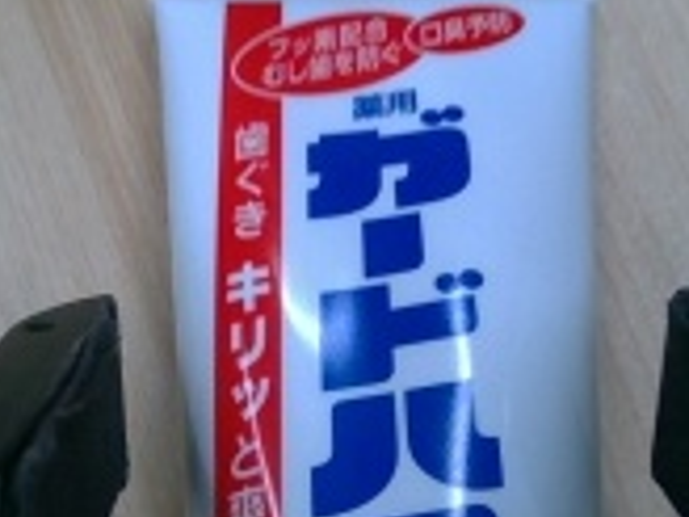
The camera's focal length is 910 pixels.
the camera and the tube at pixel column 397, row 418 less than 20cm apart?
yep
Has the surface at column 468, row 229 got more than 5cm of space between it and the camera?
yep
Depth reading at the surface at column 678, row 266? Report lengths in centimetres.
12.9cm
20cm — is the surface at column 510, row 485 closer than that to the camera?
yep
How far is it from the surface at column 468, row 229 over to the tube at pixel column 397, row 418? Report lengths in centimetres.
2.4cm
Nearer to camera: the surface at column 325, row 31, or the surface at column 266, row 481?
the surface at column 266, row 481
